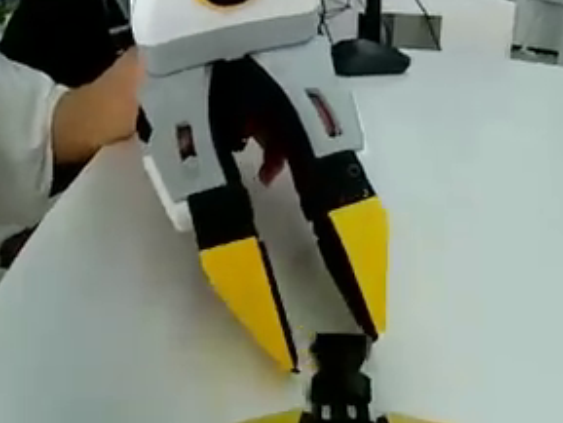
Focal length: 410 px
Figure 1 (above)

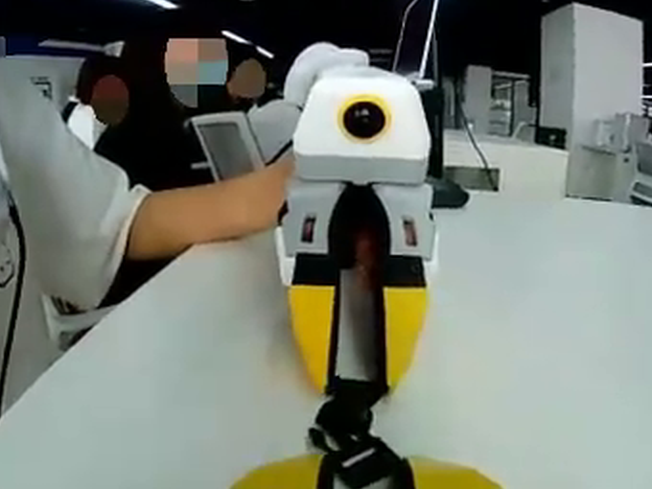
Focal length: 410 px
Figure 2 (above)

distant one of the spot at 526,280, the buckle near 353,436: the spot at 526,280
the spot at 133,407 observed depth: 15.8 cm
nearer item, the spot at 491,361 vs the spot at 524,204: the spot at 491,361
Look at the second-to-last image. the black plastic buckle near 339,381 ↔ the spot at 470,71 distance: 48.8 cm
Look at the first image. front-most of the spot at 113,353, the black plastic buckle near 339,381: the black plastic buckle near 339,381
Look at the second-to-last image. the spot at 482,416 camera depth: 12.2 cm
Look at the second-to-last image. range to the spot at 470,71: 48.5 cm
